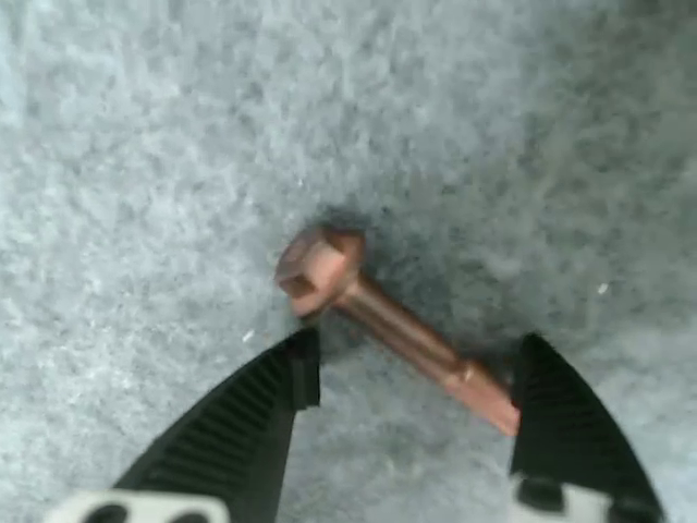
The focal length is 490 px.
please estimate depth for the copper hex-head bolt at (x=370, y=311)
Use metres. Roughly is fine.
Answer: 0.11 metres.
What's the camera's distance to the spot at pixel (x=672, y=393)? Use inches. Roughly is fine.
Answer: 5 inches.
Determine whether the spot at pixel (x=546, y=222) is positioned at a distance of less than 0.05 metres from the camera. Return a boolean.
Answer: False
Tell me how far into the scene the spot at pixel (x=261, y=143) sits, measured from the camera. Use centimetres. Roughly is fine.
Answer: 10 centimetres.
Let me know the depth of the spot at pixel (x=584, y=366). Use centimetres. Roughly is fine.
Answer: 12 centimetres.
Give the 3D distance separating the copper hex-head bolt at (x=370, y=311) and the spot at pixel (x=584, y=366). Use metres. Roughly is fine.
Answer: 0.05 metres.
